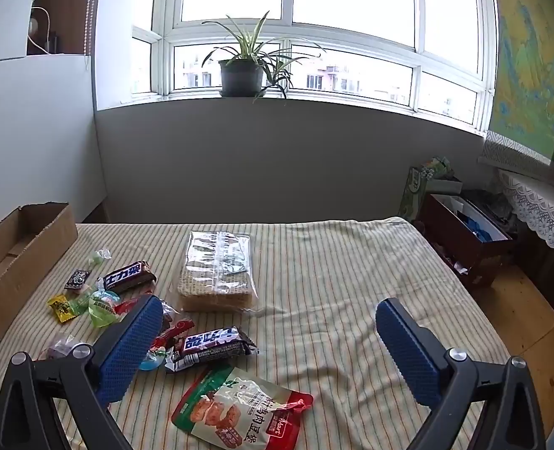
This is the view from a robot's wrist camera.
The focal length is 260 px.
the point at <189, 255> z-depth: 28.4 cm
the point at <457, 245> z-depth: 62.1 cm
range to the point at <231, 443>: 13.9 cm
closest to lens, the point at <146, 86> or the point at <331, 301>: The point at <331, 301>
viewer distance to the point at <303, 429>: 15.7 cm
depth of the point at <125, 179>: 77.2 cm
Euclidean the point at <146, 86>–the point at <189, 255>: 134.7 cm
